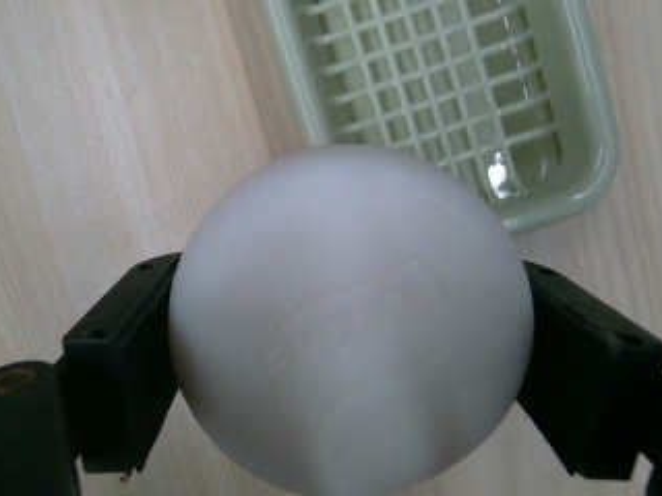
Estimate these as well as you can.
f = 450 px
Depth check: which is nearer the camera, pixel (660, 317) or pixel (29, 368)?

pixel (29, 368)

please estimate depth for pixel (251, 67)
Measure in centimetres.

about 15.9 centimetres

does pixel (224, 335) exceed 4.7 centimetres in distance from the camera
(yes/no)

yes

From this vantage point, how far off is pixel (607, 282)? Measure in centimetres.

about 17.2 centimetres

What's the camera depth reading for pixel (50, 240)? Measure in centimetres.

about 15.9 centimetres

